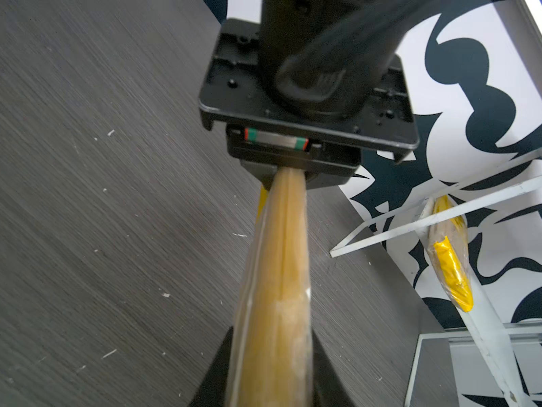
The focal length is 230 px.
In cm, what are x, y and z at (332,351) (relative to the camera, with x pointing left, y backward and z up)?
(-9.2, -33.9, -20.8)

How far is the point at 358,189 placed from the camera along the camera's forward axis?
1.974ft

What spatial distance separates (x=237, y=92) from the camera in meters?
0.10

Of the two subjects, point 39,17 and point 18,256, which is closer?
point 18,256

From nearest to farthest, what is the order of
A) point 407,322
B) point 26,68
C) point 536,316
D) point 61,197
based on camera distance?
point 61,197 < point 26,68 < point 407,322 < point 536,316

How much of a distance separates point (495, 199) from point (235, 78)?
12.71 inches

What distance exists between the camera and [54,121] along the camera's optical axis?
229 mm

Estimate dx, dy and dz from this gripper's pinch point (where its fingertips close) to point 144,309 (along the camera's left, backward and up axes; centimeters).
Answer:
(11.7, -11.8, -4.0)

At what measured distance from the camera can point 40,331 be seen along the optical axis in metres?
0.17

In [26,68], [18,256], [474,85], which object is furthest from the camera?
[474,85]

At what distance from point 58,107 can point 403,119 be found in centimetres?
31.1

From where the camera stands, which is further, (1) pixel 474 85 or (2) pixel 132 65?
(1) pixel 474 85

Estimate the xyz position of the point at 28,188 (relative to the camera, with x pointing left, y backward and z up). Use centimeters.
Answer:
(20.4, -19.6, 1.3)

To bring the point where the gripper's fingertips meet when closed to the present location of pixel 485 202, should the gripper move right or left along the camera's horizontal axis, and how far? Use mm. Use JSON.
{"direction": "right", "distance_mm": 256}

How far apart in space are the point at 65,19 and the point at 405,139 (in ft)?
1.31

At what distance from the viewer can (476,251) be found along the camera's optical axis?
1.813 ft

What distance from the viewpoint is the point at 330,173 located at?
10.9cm

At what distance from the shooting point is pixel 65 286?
0.18 m

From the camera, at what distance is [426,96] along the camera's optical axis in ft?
1.51

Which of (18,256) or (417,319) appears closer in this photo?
(18,256)

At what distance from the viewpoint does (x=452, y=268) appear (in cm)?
26.5

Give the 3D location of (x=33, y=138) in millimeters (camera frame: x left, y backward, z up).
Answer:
(216, -212, 56)

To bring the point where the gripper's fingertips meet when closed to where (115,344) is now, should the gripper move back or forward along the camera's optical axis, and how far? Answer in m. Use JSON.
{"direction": "forward", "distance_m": 0.096}

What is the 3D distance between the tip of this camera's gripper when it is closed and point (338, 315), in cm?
33.2

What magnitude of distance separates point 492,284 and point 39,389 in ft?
2.77

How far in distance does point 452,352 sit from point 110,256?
33.14 inches

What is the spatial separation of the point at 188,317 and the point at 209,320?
23 millimetres
